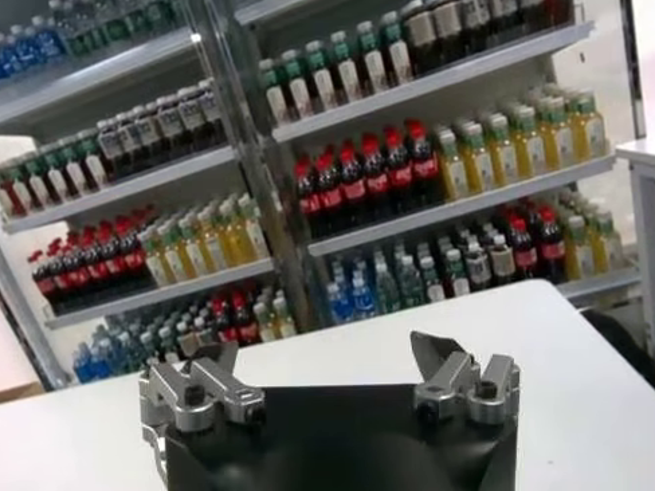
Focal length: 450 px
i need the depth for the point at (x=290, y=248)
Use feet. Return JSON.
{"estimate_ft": 4.2}
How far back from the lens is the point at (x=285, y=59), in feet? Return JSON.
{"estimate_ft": 4.2}
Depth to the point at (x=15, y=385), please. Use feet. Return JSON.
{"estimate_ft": 7.9}
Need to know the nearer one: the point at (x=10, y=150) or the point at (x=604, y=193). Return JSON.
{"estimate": "point at (x=604, y=193)"}
